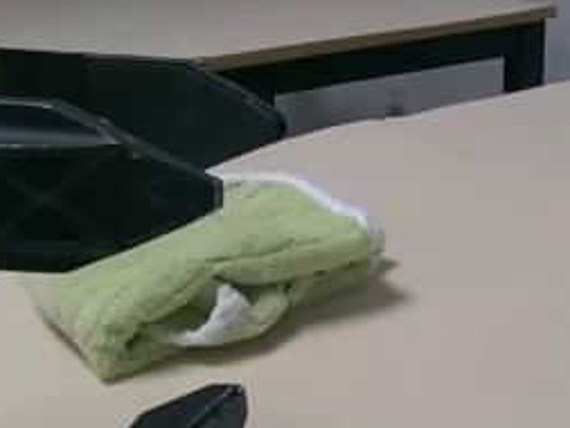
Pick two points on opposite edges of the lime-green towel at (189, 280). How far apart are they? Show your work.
Actual size: about 15.1 cm
Edges: (73, 339), (343, 204)
Apparent size = sqrt((343 - 73)^2 + (339 - 204)^2) = 302 px
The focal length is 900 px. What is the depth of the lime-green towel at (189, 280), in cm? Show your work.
Depth = focal length * actual size / apparent size = 900 * 15.1 / 302 = 45.0 cm
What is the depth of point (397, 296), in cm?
47.8
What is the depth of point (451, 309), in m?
0.461
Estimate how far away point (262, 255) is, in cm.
42.2
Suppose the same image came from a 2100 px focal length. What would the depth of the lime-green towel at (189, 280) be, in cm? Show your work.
Depth = focal length * actual size / apparent size = 2100 * 15.1 / 302 = 105.0 cm
